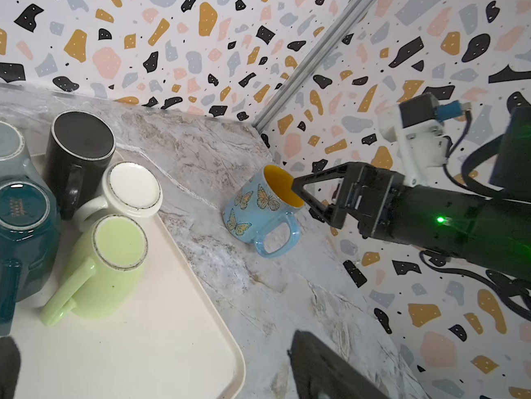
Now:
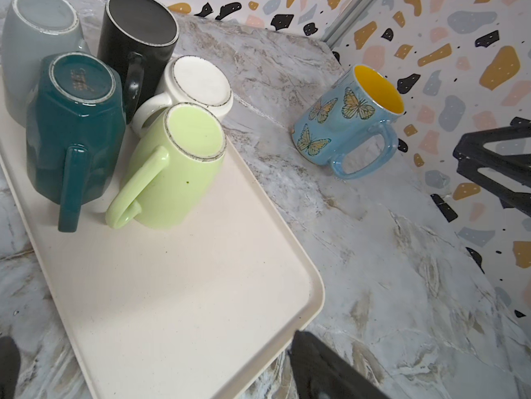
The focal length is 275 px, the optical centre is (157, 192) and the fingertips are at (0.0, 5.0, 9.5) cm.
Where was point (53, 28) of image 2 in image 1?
out of view
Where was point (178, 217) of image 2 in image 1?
[110, 310]
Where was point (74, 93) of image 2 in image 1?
[11, 221]
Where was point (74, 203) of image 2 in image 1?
[8, 311]
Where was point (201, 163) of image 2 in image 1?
[124, 272]
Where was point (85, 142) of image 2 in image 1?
[20, 259]
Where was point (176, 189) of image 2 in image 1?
[104, 291]
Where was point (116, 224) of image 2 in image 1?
[50, 323]
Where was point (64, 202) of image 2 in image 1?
out of view
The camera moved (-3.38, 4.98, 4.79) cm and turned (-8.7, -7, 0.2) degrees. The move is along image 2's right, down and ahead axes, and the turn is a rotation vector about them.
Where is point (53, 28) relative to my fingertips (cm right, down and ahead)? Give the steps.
Match in image 1: out of view, so can't triangulate
Depth ~ 21.9 cm
Right of the camera ~ -8.3 cm
Down from the camera ~ -12.3 cm
From the fingertips = (right, down, depth) - fingertips = (-8.3, -12.3, 21.9) - (0.0, 5.0, 9.5) = (-8.3, -17.3, 12.4) cm
Between the fingers? no
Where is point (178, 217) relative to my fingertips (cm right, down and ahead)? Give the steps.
Match in image 1: (110, 310)
Lens distortion: small, but non-square pixels can throw off triangulation
Depth ~ 27.4 cm
Right of the camera = (x - centre x) * depth / focal length = (178 - 157) * 27.4 / 275 = 2.1 cm
Down from the camera = (y - centre y) * depth / focal length = (217 - 192) * 27.4 / 275 = 2.5 cm
From the fingertips = (right, down, depth) - fingertips = (2.1, 2.5, 27.4) - (0.0, 5.0, 9.5) = (2.1, -2.5, 17.9) cm
Between the fingers? no
